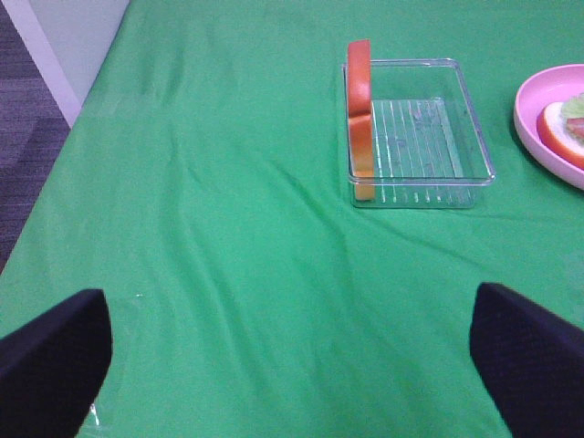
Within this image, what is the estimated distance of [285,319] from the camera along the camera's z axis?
38.2 centimetres

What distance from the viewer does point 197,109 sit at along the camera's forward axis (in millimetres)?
566

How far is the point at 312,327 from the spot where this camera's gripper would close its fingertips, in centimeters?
26.8

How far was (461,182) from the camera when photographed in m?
0.419

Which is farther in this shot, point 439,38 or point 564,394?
point 439,38

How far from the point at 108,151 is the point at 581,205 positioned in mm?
507

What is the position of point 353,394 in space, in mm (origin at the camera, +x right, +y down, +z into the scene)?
(48, 148, 343)

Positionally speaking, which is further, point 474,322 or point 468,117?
point 468,117

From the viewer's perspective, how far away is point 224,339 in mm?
373

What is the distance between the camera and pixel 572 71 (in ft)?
1.794

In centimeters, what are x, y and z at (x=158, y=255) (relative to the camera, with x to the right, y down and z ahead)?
(-12.5, 5.3, 42.9)

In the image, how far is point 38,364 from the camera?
89 mm

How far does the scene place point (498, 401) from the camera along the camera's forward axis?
0.359 ft

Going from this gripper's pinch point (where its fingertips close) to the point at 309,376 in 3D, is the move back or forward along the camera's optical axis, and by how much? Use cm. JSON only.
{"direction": "forward", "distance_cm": 23.1}

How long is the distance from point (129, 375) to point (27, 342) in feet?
0.992

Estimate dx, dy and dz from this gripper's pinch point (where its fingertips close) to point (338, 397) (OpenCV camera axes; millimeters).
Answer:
(37, 118, 221)

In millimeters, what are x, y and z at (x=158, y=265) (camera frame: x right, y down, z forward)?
(-123, 63, 421)

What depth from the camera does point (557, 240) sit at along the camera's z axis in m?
0.424

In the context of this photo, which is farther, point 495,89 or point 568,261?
point 495,89

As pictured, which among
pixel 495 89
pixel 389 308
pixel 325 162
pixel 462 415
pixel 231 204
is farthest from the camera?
pixel 495 89

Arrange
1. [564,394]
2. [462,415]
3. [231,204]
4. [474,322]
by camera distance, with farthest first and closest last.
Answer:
[231,204] > [462,415] > [474,322] > [564,394]

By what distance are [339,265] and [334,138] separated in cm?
17.2

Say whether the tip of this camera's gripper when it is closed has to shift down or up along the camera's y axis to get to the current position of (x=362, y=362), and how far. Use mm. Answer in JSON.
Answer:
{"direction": "down", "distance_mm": 98}

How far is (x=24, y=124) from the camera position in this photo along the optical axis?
1793mm

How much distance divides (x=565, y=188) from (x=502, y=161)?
0.214 ft

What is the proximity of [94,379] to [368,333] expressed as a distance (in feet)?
0.958

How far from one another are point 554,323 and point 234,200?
39.1 centimetres
